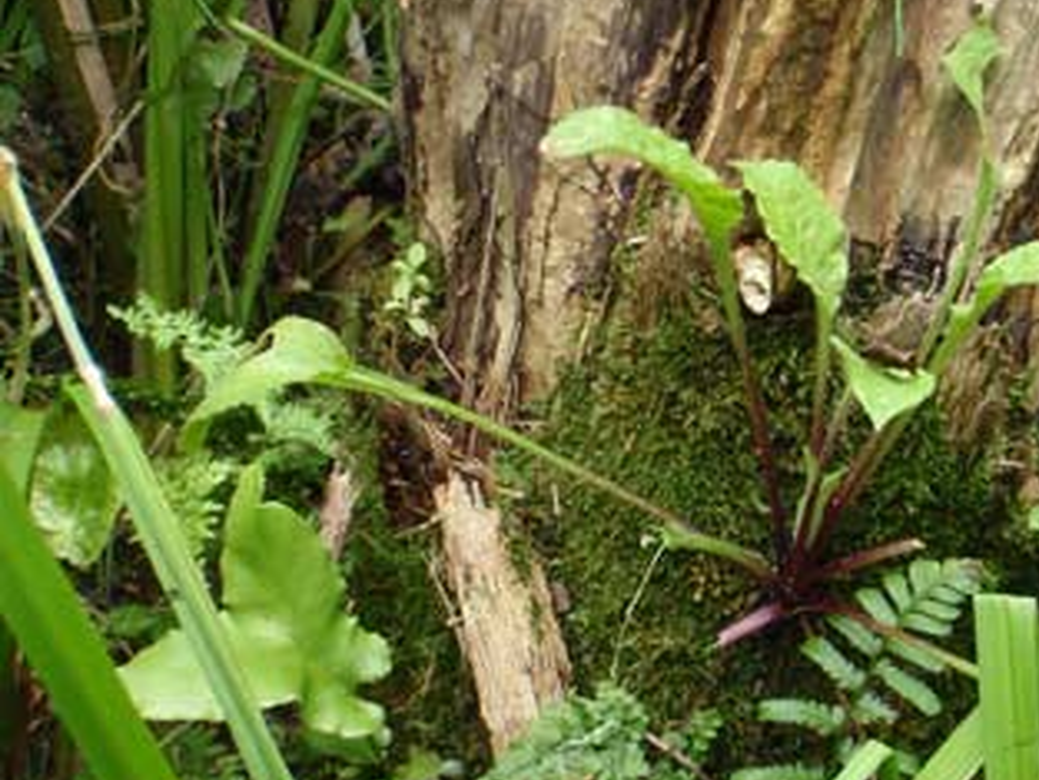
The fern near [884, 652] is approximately 4.9 centimetres in width.
